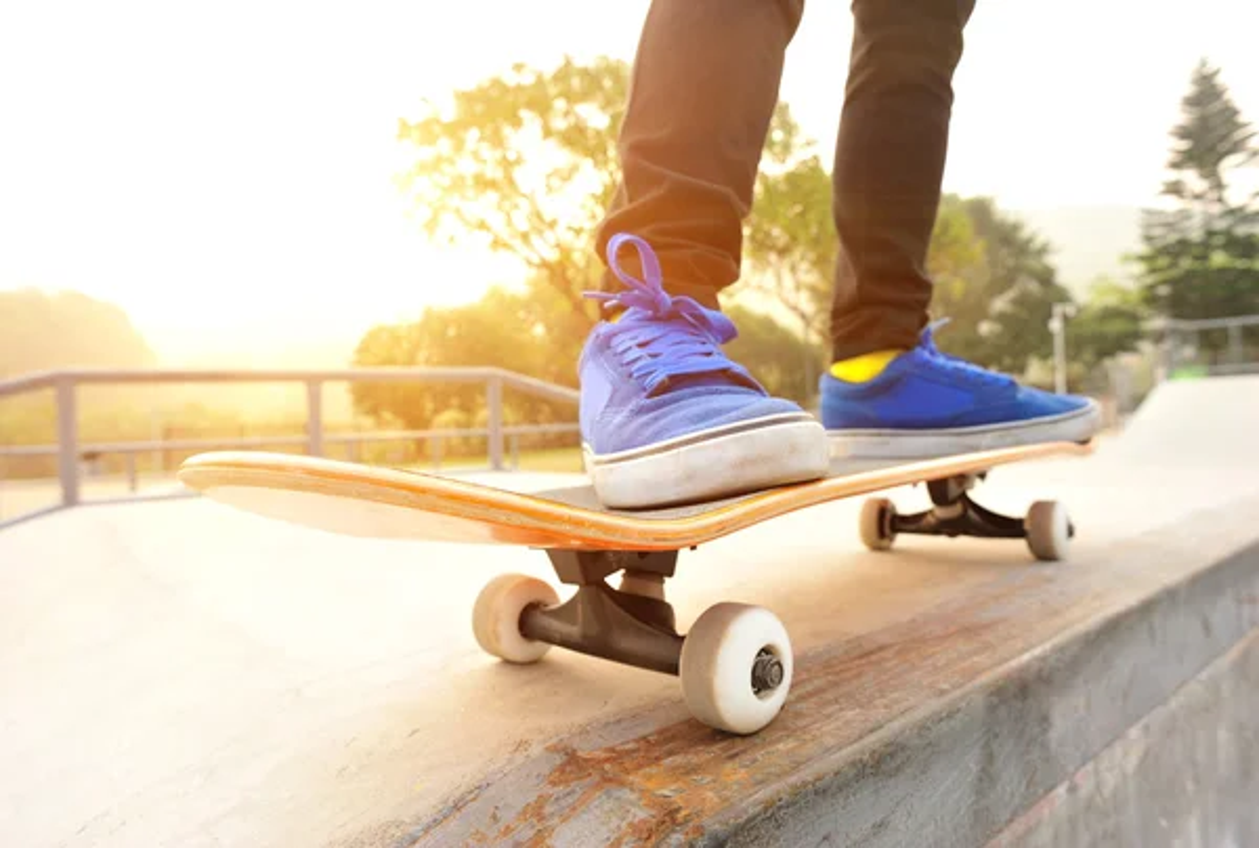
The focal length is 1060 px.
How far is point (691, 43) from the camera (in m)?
0.765
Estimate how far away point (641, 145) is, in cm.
78.7
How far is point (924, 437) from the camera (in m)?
1.062
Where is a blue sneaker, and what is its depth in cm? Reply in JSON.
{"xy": [945, 410], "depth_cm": 108.4}
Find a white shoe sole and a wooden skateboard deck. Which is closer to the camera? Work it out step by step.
White shoe sole: at (964, 437), depth ≈ 107.2 cm
Wooden skateboard deck: at (538, 513), depth ≈ 60.5 cm
Depths: 60.5 < 107.2
Closer to the camera: wooden skateboard deck
